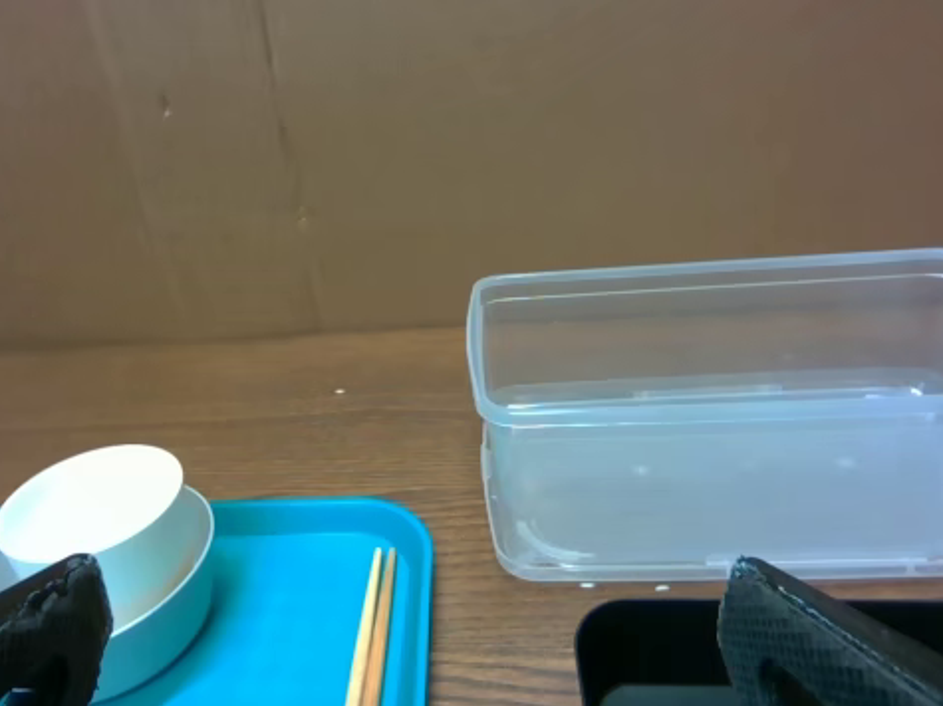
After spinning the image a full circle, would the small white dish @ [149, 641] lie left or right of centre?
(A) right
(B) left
B

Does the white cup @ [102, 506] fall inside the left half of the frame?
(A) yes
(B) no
A

